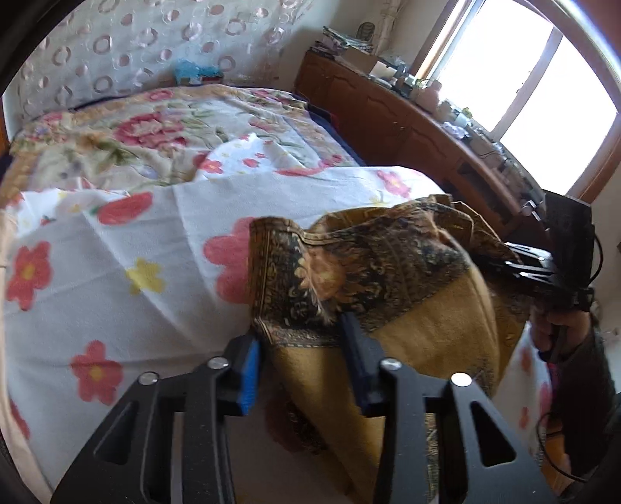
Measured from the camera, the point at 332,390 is 9 centimeters away.
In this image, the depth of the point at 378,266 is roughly 13 centimeters.
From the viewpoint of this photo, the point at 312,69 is 139 centimeters away.
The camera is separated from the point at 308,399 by 9 centimeters.
